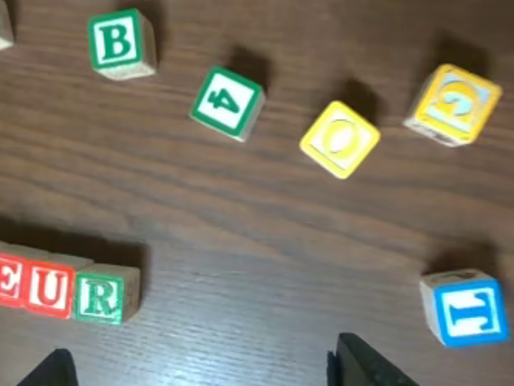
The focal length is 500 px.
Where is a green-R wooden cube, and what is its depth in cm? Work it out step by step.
Pixel: (229, 104)
Edge pixels: (202, 91), (257, 116)
Size in the image = √((257 - 202)² + (116 - 91)²) = 60 px
Physical size ≈ 3.2 cm
Depth = focal length · physical size / size in the image = 500 · 3.2 / 60 = 26.7 cm
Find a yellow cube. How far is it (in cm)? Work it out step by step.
Pixel: (460, 96)
Edge pixels: (423, 90), (485, 123)
Size in the image = √((485 - 423)² + (123 - 90)²) = 70 px
Physical size ≈ 3.2 cm
Depth = focal length · physical size / size in the image = 500 · 3.2 / 70 = 22.9 cm
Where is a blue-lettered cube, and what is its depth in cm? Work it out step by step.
Pixel: (463, 293)
Edge pixels: (458, 271), (470, 345)
Size in the image = √((470 - 458)² + (345 - 271)²) = 75 px
Physical size ≈ 3.6 cm
Depth = focal length · physical size / size in the image = 500 · 3.6 / 75 = 24.0 cm
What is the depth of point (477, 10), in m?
0.26
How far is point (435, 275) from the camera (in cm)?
27.0
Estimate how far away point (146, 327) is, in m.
0.31
